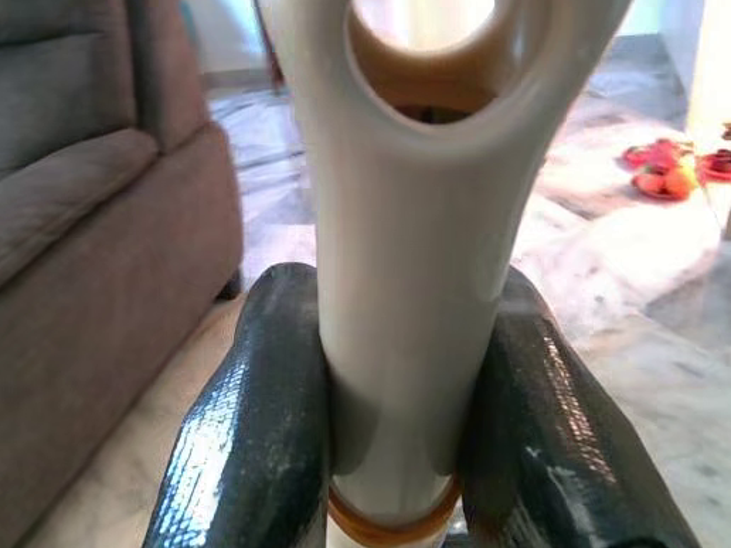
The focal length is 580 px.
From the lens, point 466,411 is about 74 mm away.
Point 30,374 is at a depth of 849 mm.
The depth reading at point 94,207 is 925 mm.
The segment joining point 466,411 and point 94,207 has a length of 974 mm.
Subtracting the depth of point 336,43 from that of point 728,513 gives 806 mm.
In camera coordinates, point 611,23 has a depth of 62 mm.
